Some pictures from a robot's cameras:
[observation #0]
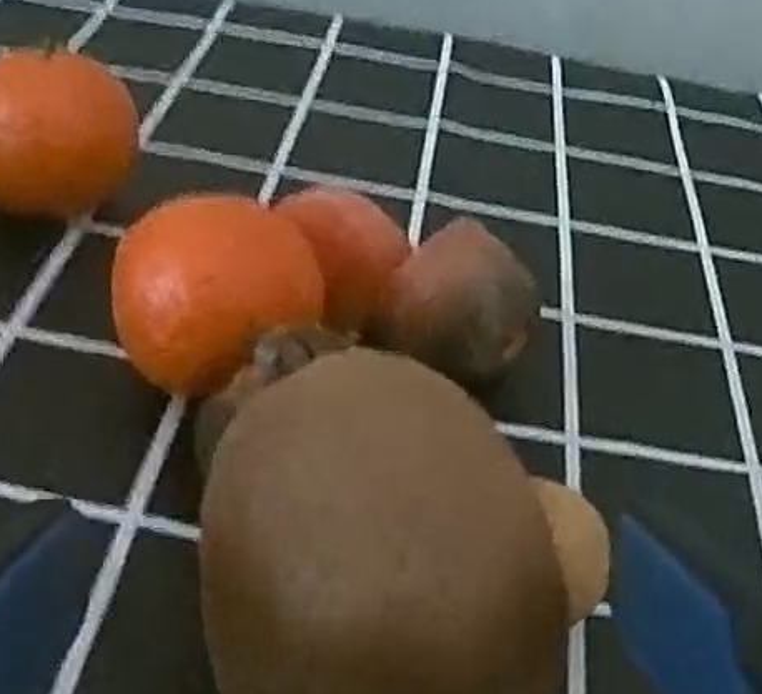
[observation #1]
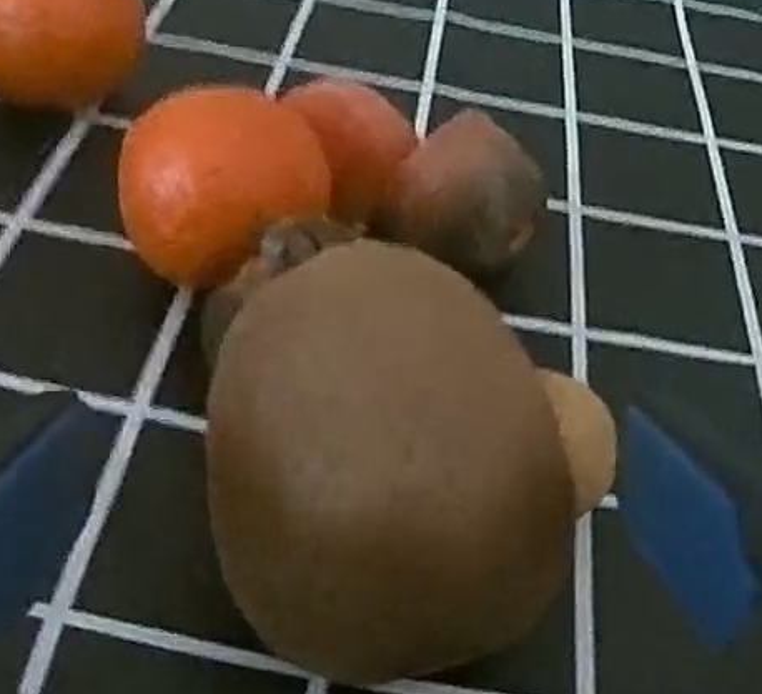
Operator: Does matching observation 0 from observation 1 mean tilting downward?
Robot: no
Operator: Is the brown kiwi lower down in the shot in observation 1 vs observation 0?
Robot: no
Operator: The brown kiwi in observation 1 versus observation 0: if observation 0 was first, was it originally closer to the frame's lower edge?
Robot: yes
